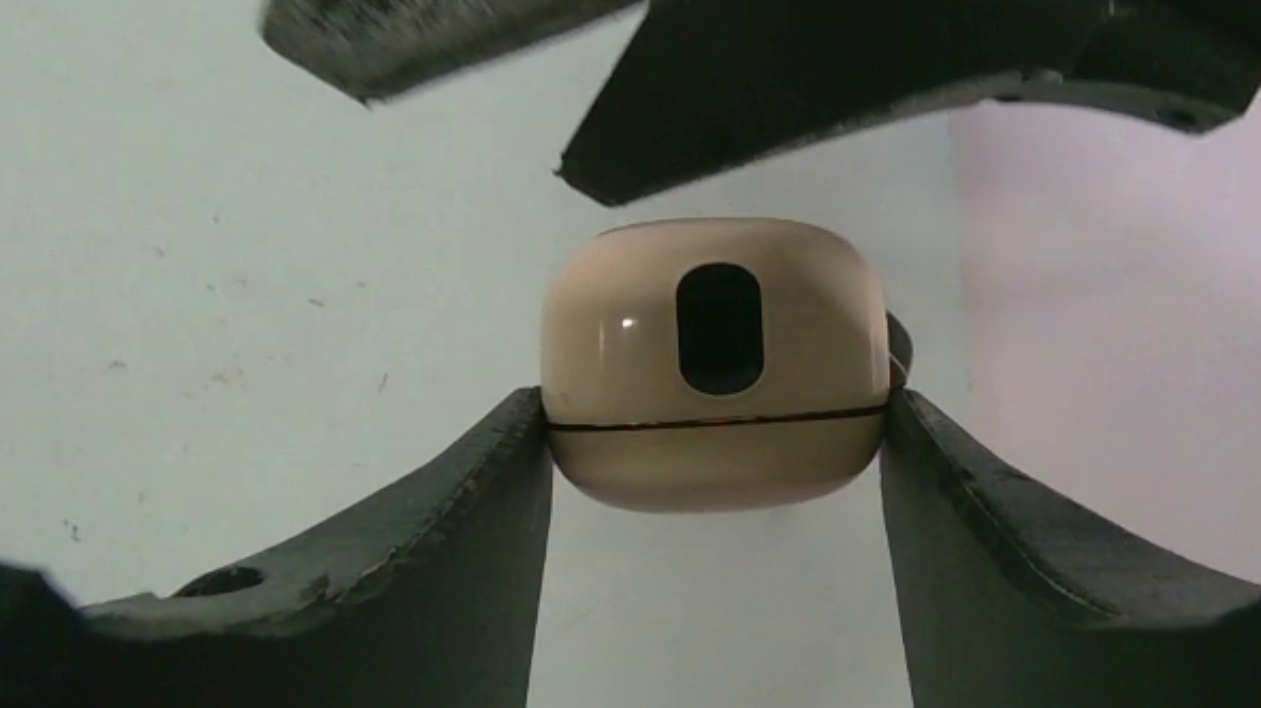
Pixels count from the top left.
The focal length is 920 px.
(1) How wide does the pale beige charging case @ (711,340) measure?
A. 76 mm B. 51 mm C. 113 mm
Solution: B.
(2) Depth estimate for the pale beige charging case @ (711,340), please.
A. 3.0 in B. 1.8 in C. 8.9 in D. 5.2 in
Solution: D.
